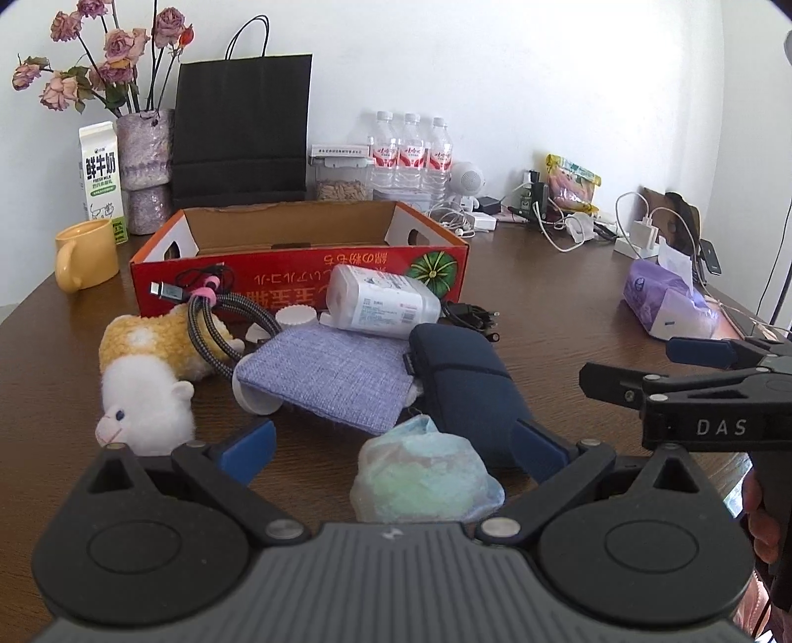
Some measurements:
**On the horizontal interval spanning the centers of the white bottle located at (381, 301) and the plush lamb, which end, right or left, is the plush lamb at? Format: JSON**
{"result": "left"}

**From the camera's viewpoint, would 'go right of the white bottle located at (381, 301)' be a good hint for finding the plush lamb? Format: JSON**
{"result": "no"}

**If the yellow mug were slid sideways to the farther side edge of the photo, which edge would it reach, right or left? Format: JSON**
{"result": "right"}

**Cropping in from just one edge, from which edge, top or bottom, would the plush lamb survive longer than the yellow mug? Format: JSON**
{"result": "top"}

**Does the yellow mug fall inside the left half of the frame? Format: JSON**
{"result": "yes"}

